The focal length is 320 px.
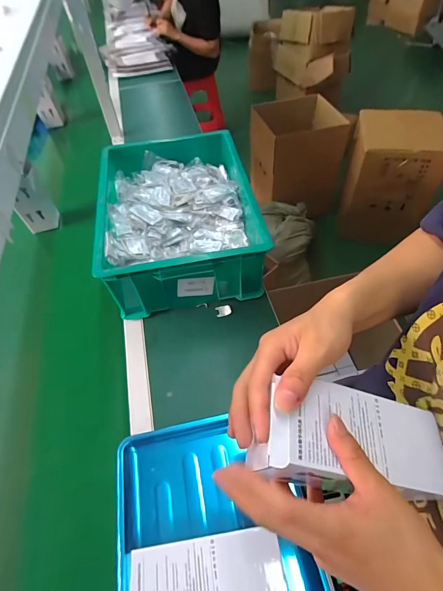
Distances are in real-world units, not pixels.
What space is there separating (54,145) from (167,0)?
1312mm

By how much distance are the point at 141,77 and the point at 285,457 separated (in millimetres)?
2017

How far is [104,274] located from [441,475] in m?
0.56

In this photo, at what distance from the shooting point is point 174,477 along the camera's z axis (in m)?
0.46

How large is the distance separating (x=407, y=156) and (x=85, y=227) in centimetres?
145.3

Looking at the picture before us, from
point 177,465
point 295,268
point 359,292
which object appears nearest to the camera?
point 359,292

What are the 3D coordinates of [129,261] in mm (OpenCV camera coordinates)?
(-195, -72, 686)

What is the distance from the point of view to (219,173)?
36.52 inches

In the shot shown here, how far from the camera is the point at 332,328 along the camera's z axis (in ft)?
0.92

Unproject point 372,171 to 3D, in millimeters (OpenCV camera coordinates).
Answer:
(749, -613, 1598)

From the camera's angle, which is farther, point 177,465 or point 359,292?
point 177,465

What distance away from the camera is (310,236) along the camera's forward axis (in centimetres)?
160.6

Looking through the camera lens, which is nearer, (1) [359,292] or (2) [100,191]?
(1) [359,292]

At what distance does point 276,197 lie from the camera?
6.251 feet

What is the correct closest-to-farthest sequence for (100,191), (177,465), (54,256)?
(177,465) → (100,191) → (54,256)

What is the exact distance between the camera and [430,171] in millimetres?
1539

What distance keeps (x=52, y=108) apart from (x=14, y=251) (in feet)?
2.72

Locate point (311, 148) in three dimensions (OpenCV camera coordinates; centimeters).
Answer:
(47.9, -77.9, 171.0)

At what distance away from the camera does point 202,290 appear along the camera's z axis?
0.73m

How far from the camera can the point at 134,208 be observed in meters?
0.77

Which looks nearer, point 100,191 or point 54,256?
point 100,191

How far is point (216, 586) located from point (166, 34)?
2.75m

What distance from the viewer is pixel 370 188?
1.65m
